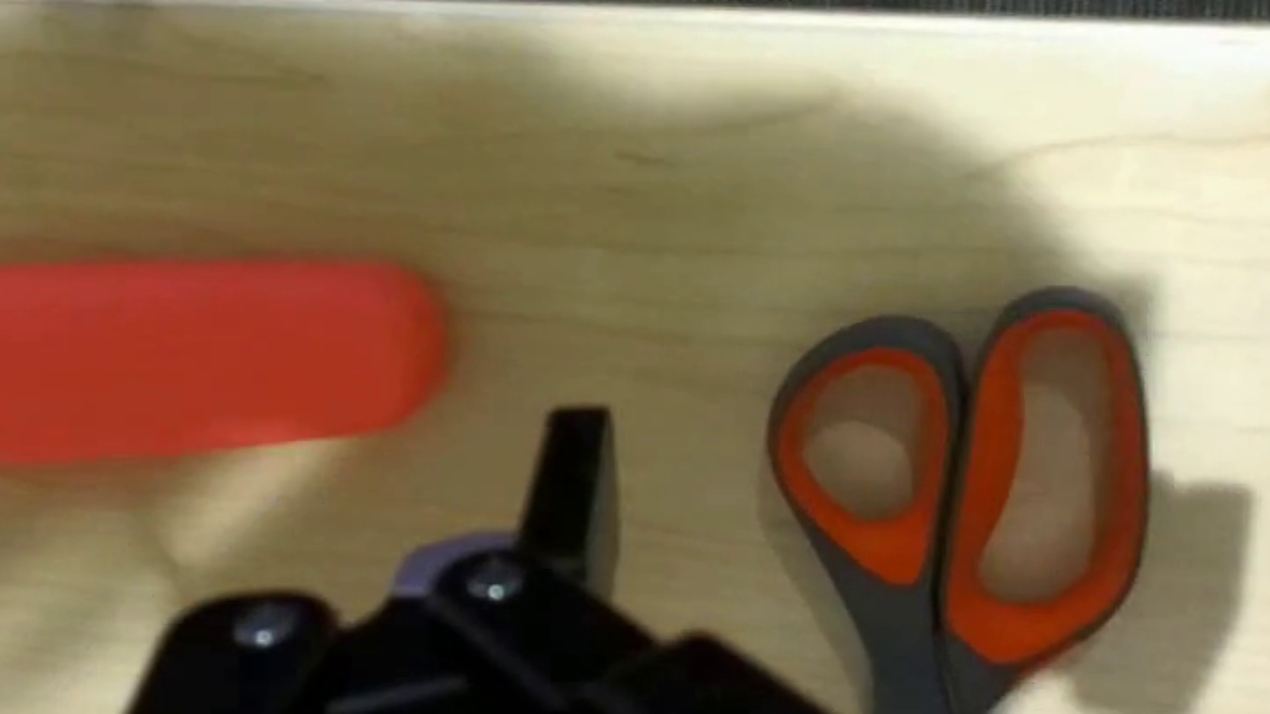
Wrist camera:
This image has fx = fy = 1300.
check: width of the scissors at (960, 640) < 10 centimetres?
Yes.
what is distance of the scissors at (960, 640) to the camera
Estimated at 0.258 metres.
